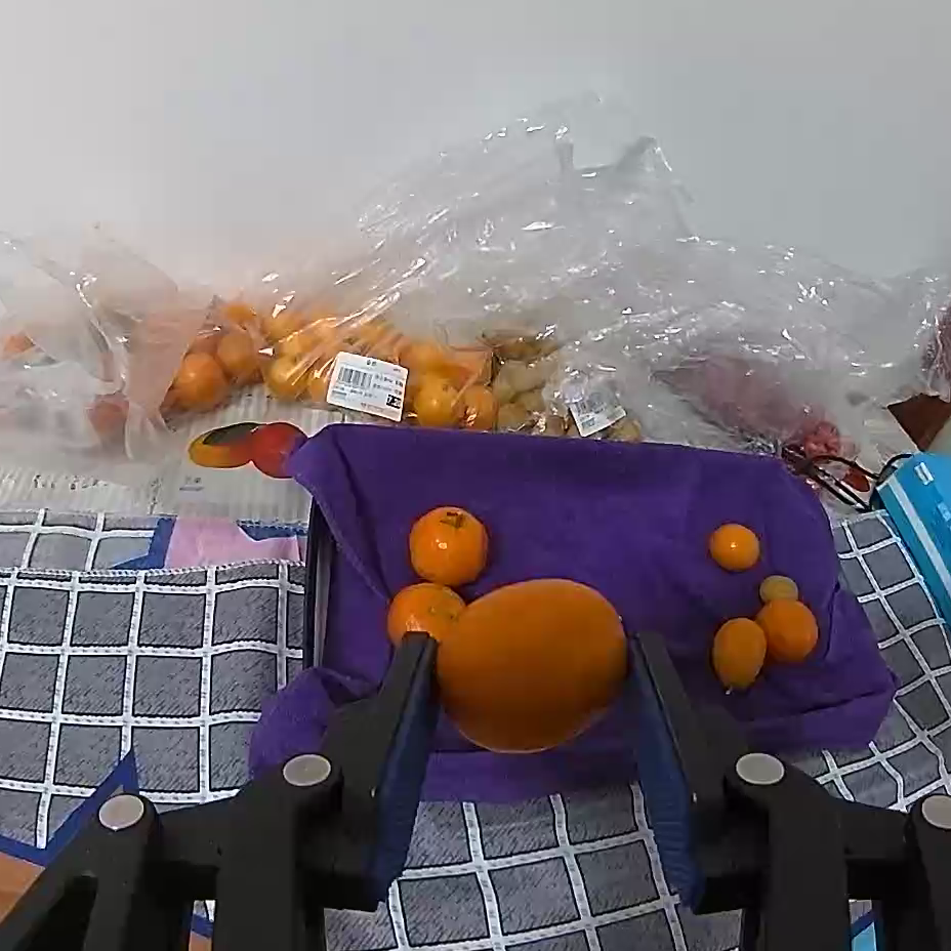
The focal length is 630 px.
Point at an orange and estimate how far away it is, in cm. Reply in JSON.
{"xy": [447, 539], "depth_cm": 32.7}
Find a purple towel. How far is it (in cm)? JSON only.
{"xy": [612, 515], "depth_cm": 41.2}
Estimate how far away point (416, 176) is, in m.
0.35
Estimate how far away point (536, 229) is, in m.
0.41
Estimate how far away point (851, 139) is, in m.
0.44
